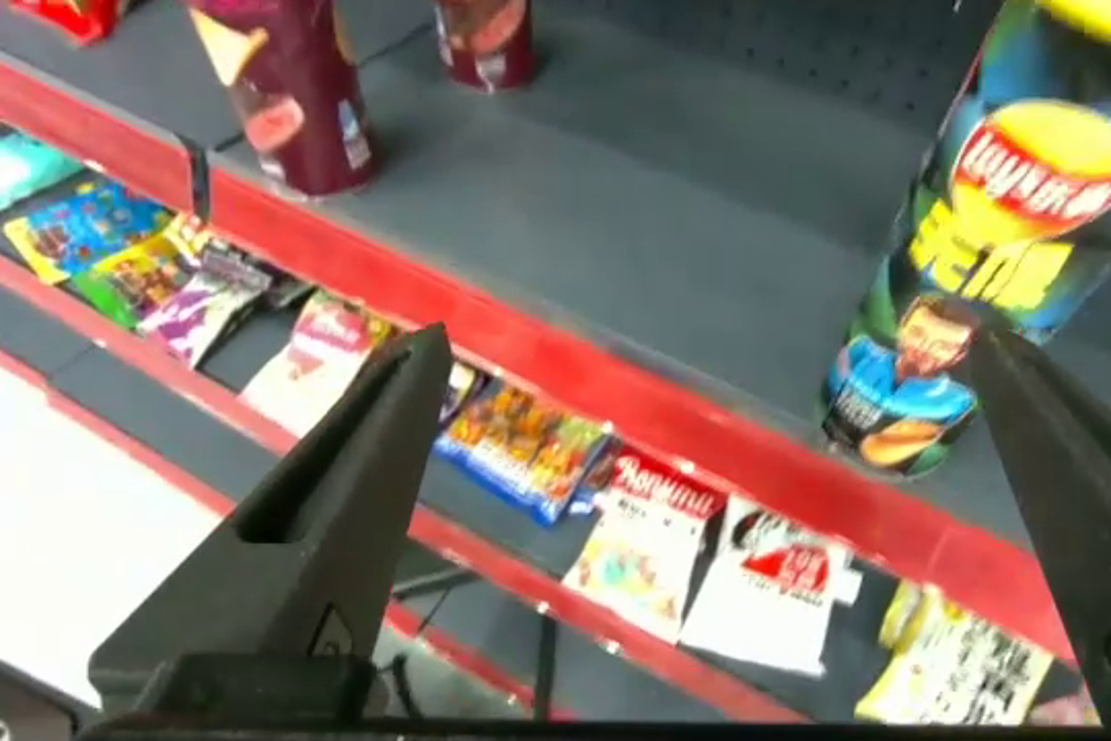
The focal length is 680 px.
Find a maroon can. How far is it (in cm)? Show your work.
Position in the image: (274, 40)
Edges: (236, 108), (353, 61)
Size in the image = √((353 − 236)² + (108 − 61)²) = 126 px
True size ≈ 6.1 cm
Distance from the camera = focal length × true size / size in the image = 680 × 6.1 / 126 = 32.9 cm
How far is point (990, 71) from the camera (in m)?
0.176
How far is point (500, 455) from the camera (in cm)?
72.8
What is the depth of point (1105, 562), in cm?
8.7
